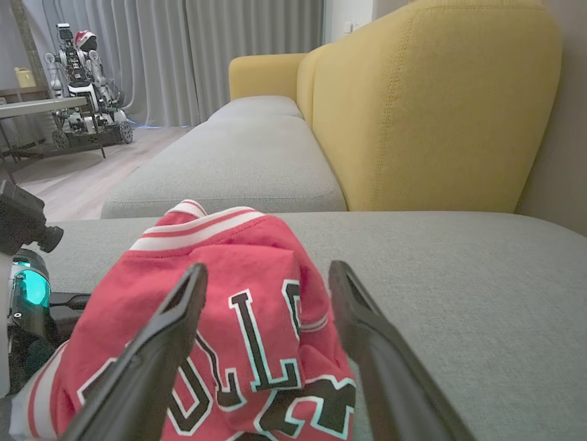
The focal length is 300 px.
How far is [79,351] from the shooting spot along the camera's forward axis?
134 millimetres

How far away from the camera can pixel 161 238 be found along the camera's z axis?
168 mm

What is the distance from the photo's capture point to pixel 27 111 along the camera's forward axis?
5.140ft

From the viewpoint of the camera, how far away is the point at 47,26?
2.51m

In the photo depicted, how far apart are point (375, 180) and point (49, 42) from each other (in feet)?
11.41

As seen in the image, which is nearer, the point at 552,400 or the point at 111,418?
the point at 111,418

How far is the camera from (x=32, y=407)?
149mm

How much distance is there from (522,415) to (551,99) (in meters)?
0.46

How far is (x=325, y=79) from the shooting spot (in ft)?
3.31

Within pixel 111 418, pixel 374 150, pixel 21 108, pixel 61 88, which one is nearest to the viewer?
pixel 111 418

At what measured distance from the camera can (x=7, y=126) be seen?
6.756 ft

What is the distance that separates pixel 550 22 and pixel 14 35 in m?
3.57

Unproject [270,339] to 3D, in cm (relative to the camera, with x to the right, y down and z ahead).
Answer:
(-1.0, 4.9, 12.6)

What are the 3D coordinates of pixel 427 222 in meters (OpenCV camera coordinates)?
(0.177, 0.002, 0.424)

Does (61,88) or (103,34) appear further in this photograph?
(103,34)

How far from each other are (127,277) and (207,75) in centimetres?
334.6

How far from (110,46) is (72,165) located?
1611mm

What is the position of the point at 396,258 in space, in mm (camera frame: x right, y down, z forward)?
(109, 40, 338)

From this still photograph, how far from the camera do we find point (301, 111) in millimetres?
1751

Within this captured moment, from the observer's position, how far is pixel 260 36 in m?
2.92

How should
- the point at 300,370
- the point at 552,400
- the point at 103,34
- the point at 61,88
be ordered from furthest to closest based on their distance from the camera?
the point at 103,34 > the point at 61,88 > the point at 552,400 > the point at 300,370

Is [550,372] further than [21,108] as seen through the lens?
No

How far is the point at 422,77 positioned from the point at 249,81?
2.18 m
